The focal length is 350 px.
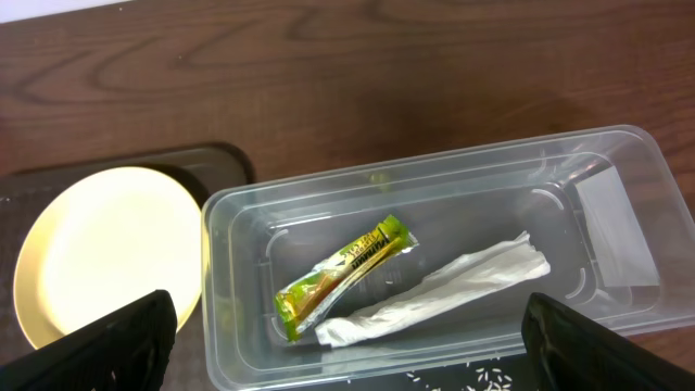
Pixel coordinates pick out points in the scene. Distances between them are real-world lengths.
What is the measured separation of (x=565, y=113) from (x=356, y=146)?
0.217 metres

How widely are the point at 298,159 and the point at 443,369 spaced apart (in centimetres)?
23.7

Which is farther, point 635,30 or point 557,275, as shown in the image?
point 635,30

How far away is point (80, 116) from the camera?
1.298 ft

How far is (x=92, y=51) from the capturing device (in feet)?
1.381

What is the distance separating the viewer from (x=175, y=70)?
15.94 inches

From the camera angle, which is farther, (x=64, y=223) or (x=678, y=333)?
(x=64, y=223)

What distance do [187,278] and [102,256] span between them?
93 mm

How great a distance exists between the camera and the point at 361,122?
0.370 metres

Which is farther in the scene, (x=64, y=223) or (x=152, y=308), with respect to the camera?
(x=64, y=223)

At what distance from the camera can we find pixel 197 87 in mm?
396

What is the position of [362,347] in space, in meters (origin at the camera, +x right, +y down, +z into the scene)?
(0.015, 0.125, 0.286)

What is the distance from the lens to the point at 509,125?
1.178 ft

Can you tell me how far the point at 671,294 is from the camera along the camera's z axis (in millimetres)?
239

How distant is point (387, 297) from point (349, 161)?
0.450 feet

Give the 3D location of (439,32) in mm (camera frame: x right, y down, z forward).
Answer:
(107, -183, 396)

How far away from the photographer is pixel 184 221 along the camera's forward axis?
34.3 cm
